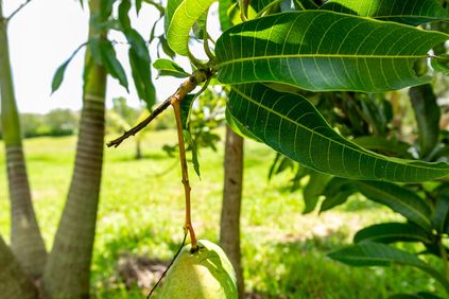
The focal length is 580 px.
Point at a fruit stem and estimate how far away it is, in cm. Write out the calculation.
Location: (184, 171)
Edge pixels: (175, 95), (193, 249)
Size in the image = √((193 - 175)² + (249 - 95)²) = 155 px
Actual size ≈ 12.4 cm
Depth = focal length · actual size / size in the image = 580 · 12.4 / 155 = 46.4 cm
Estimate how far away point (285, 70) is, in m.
0.464
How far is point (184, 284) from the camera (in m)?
0.550
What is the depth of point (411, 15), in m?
0.490
